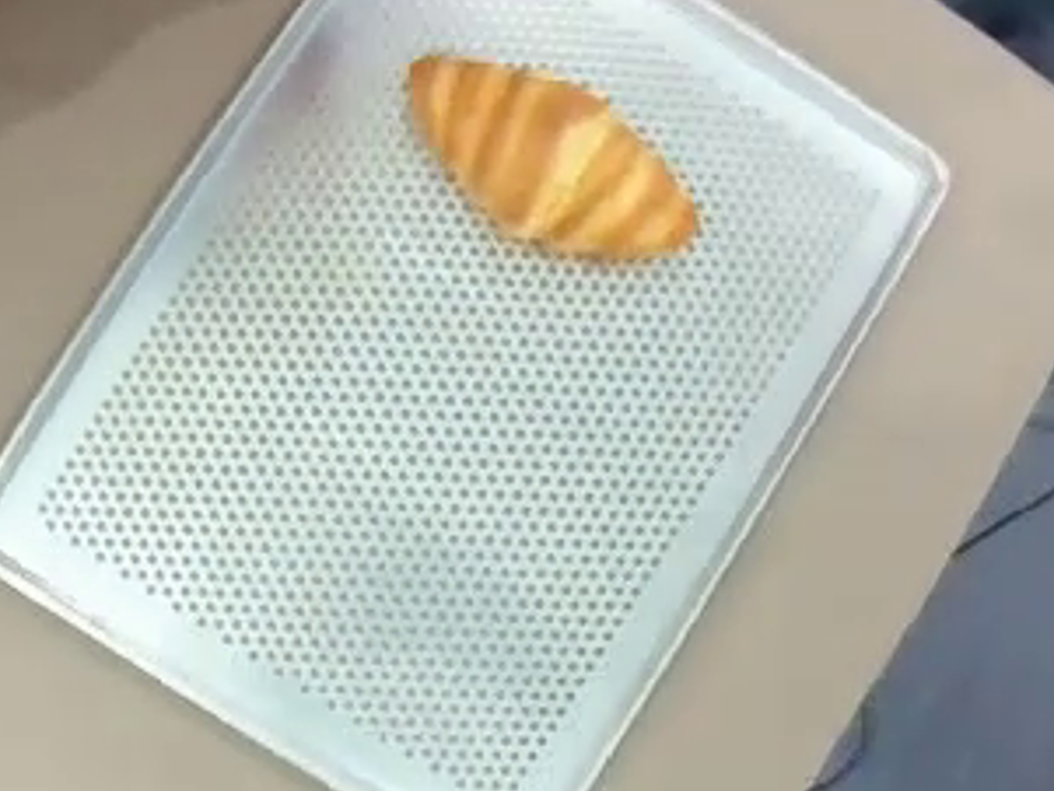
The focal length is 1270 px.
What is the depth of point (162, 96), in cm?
56.4
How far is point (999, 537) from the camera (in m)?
1.541
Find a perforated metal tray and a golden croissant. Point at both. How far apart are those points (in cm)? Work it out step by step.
Perforated metal tray: at (400, 484), depth ≈ 57.3 cm
Golden croissant: at (534, 145), depth ≈ 53.1 cm
Gap in the image plane ≈ 15.7 cm
Depth gap = 57.3 - 53.1 = 4.2 cm
Total distance = sqrt(gap in the image plane^2 + depth gap^2) = sqrt(15.7^2 + 4.2^2) = 16.3 cm
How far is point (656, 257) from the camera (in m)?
0.582
